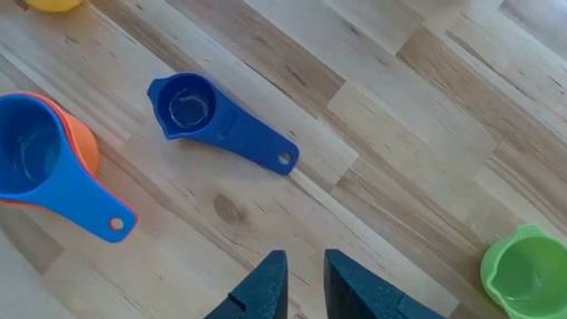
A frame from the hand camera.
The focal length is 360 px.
**Question:** Sweeping right in the camera image, does the gripper travel away from or toward the handle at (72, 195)? Answer in JSON.
**Answer:** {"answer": "away from"}

**Question:** In a horizontally flipped copy of this image, which side of the handle would the green cup be on, left or right? Answer in JSON.
**Answer:** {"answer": "left"}

**Question:** If I poke the green cup on its right side, will it slide toward the centre of the photo? Answer in JSON.
**Answer:** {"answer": "yes"}

